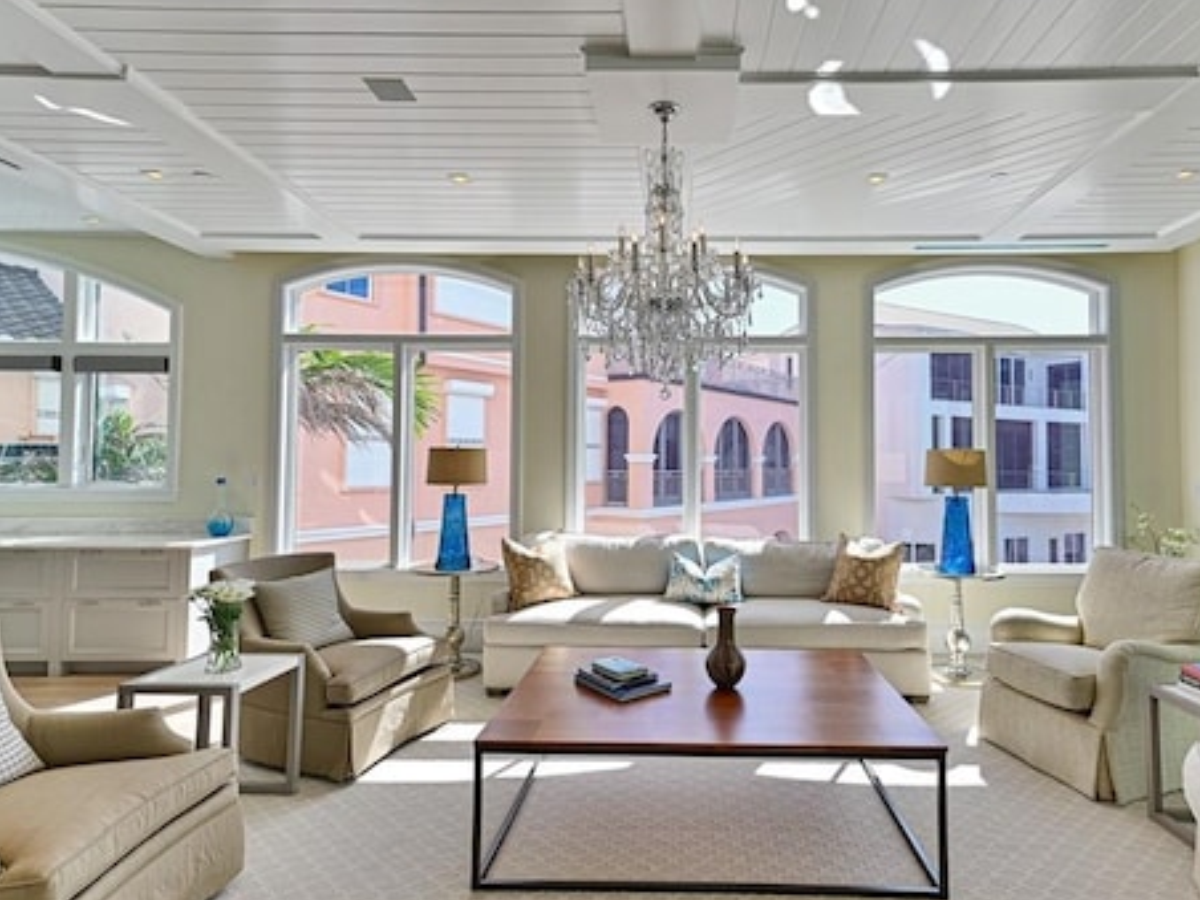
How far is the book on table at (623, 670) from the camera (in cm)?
299.6
